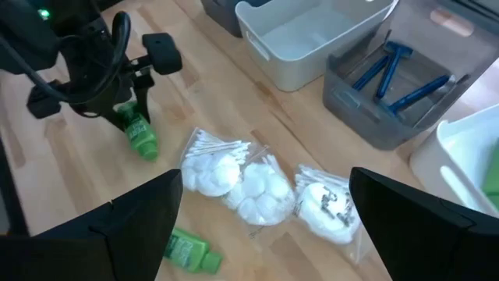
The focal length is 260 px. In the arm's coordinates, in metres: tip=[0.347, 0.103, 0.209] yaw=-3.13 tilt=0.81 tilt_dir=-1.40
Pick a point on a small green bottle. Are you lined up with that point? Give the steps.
Small green bottle: at (139, 132)
Where the gripper would land if lowered straight down: (285, 230)
Error right in the picture ≈ -0.191 m
Error up in the picture ≈ 0.125 m
Picture right, in the arm's axes = (cos(yaw), sin(yaw)) = (cos(-3.13), sin(-3.13)) = (-1.000, -0.012)
Picture up, in the arm's axes = (-sin(yaw), cos(yaw)) = (0.012, -1.000)
Move = error right × picture right + error up × picture up = -0.191 × (-1.000, -0.012) + 0.125 × (0.012, -1.000) = (0.193, -0.123) m
Goal = tip + move = (0.347, 0.103) + (0.193, -0.123) = (0.540, -0.020) m
Distance to move = √(0.193² + (-0.123)²) = 0.229 m
Lined up (within 0.02 m)? 0.229 ≥ 0.02, so no
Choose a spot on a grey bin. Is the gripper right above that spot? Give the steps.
Grey bin: at (224, 16)
Where the gripper would land if lowered straight down: (285, 230)
Error right in the picture ≈ -0.082 m
Error up in the picture ≈ 0.337 m
Picture right, in the arm's axes = (cos(yaw), sin(yaw)) = (cos(-3.13), sin(-3.13)) = (-1.000, -0.012)
Picture up, in the arm's axes = (-sin(yaw), cos(yaw)) = (0.012, -1.000)
Move = error right × picture right + error up × picture up = -0.082 × (-1.000, -0.012) + 0.337 × (0.012, -1.000) = (0.086, -0.336) m
Goal = tip + move = (0.347, 0.103) + (0.086, -0.336) = (0.433, -0.233) m
Distance to move = √(0.086² + (-0.336)²) = 0.347 m
Lined up (within 0.02 m)? 0.347 ≥ 0.02, so no
